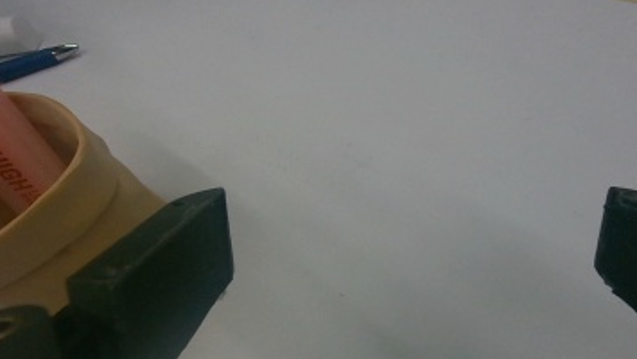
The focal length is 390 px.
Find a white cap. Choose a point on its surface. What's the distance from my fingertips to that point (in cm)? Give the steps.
Where the fingertips would meet: at (406, 199), depth ≈ 11.2 cm
White cap: at (18, 38), depth ≈ 28.1 cm
Forward = object depth - fingertip depth = 28.1 - 11.2 = 16.9 cm
Right of the fingertips ≈ -26.8 cm
Down from the fingertips ≈ -10.7 cm
Total distance = √(forward² + right² + down²) = √(16.9² + (-26.8)² + (-10.7)²) = 33.4 cm
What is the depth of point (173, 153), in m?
0.227
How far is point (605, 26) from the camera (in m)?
0.276
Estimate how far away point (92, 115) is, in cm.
25.0
